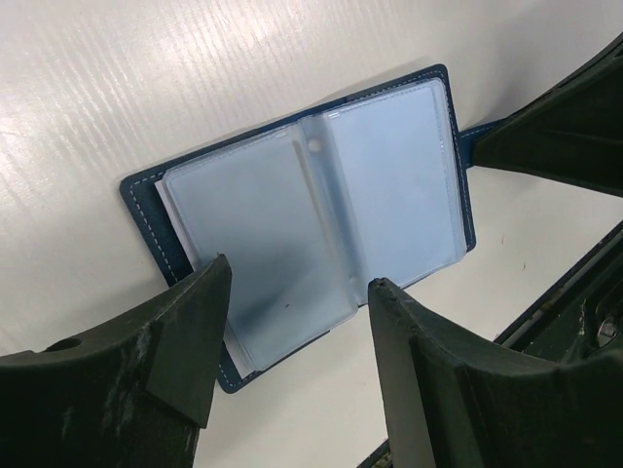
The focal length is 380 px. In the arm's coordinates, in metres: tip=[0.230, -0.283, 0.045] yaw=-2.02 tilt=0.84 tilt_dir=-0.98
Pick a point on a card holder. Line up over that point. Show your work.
Card holder: at (299, 199)
Going straight down, the gripper lands at: (276, 274)
Gap right in the picture ≈ 0.010 m
Gap up in the picture ≈ 0.032 m
Picture right, in the arm's axes = (cos(yaw), sin(yaw)) = (cos(-2.02), sin(-2.02)) = (-0.434, -0.901)
Picture up, in the arm's axes = (-sin(yaw), cos(yaw)) = (0.901, -0.434)
Move = gap right × picture right + gap up × picture up = 0.010 × (-0.434, -0.901) + 0.032 × (0.901, -0.434) = (0.024, -0.023) m
Target = tip + move = (0.230, -0.283) + (0.024, -0.023) = (0.254, -0.306) m
Length of the move = √(0.024² + (-0.023)²) = 0.033 m
Already lined up (within 0.02 m)? 0.033 ≥ 0.02, so no
